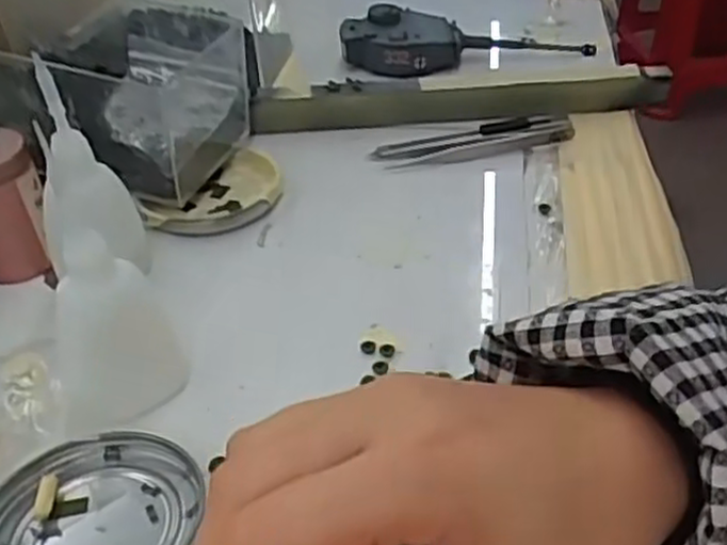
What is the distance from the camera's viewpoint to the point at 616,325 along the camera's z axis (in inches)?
8.33

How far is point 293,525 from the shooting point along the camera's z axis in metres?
0.178

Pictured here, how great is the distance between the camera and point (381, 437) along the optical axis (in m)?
0.190

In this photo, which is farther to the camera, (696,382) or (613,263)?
(613,263)

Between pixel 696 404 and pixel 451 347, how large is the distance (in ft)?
0.619

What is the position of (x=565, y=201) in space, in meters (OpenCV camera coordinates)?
(0.116, -0.041, 0.452)

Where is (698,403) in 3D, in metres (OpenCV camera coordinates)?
(0.084, 0.033, 0.193)

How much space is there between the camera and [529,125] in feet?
1.686

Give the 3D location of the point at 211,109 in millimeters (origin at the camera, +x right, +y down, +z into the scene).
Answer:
(-88, -96, 501)

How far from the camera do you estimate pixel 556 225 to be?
0.438 meters

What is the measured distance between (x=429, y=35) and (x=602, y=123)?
0.477 feet

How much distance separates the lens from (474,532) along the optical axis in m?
0.179

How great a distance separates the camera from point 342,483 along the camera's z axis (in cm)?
18.2

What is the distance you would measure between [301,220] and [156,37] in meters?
0.141

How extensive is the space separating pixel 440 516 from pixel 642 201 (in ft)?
1.085

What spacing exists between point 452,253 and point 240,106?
0.563 feet

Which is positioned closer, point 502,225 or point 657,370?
point 657,370

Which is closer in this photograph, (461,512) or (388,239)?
(461,512)

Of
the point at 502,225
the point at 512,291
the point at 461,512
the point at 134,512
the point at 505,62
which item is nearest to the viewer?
the point at 461,512

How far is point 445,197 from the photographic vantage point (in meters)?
0.475

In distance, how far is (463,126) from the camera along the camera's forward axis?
53.2cm

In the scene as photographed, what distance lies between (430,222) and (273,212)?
0.088 m

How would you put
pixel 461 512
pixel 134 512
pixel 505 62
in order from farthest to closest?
pixel 505 62
pixel 134 512
pixel 461 512
